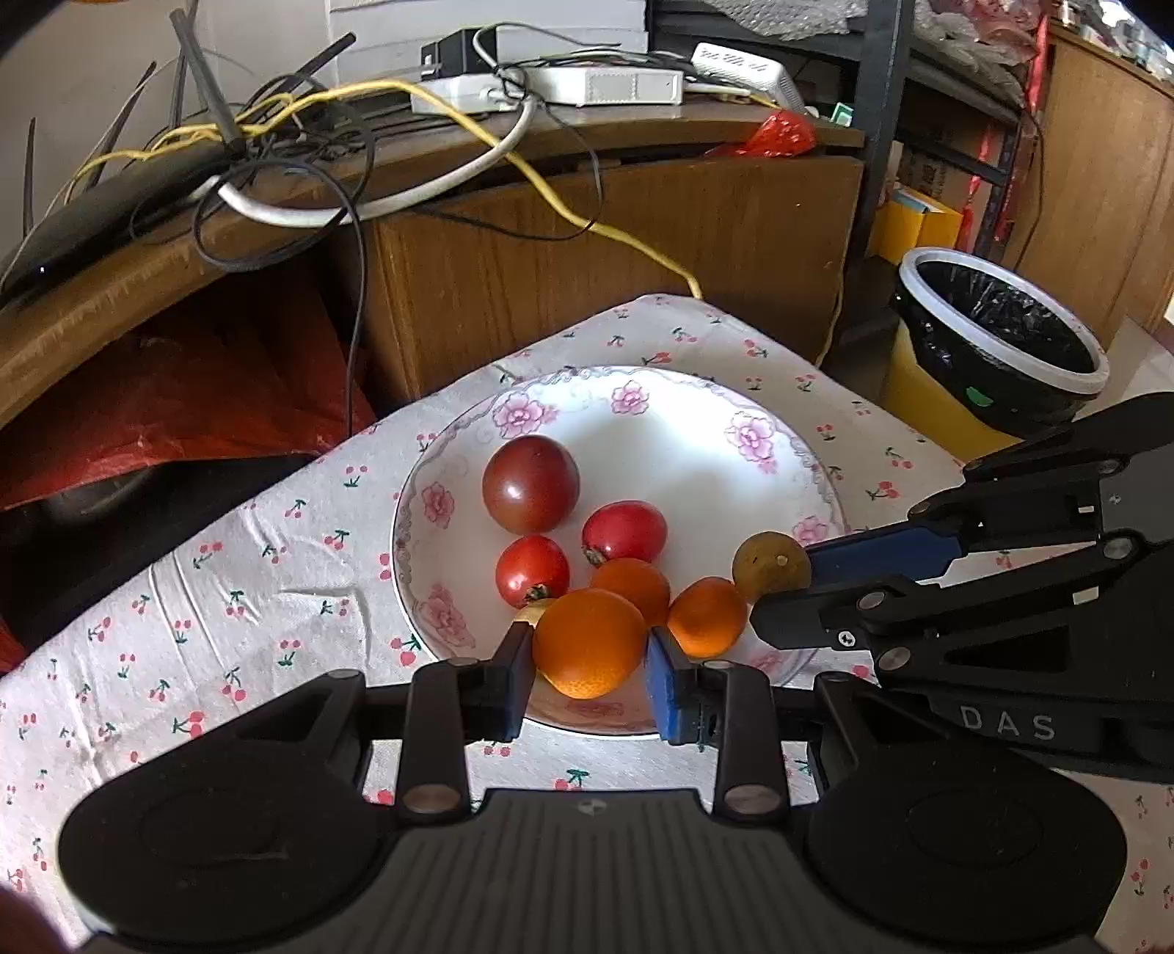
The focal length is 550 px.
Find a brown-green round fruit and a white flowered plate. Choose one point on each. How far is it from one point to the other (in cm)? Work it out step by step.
Brown-green round fruit: pixel (771, 566), depth ~ 16.2 cm
White flowered plate: pixel (665, 385), depth ~ 26.8 cm
Difference in the image plane ~ 8.1 cm
Depth difference = 26.8 - 16.2 = 10.6 cm
Distance = sqrt(difference in the image plane**2 + depth difference**2) = sqrt(8.1**2 + 10.6**2) = 13.3 cm
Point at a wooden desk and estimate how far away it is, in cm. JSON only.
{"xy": [612, 277], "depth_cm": 34.1}
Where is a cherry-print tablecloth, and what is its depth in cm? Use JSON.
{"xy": [243, 602], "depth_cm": 21.0}
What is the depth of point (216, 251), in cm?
17.9
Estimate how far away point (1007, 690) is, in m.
0.065
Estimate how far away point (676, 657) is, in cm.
12.4
